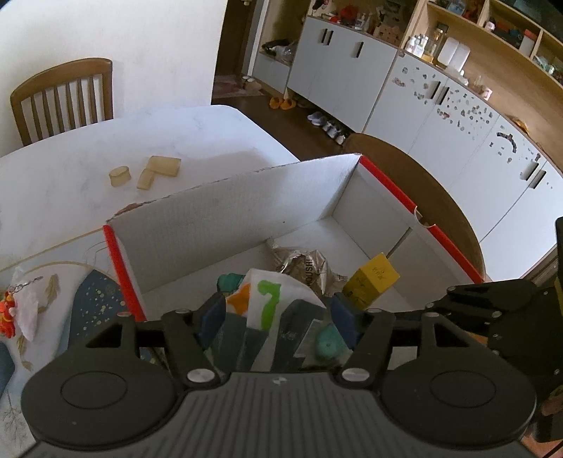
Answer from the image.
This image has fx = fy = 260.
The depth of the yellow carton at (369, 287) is 230 millimetres.
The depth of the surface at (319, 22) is 1736 millimetres.
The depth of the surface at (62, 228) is 256 millimetres.
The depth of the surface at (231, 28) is 2196 millimetres.
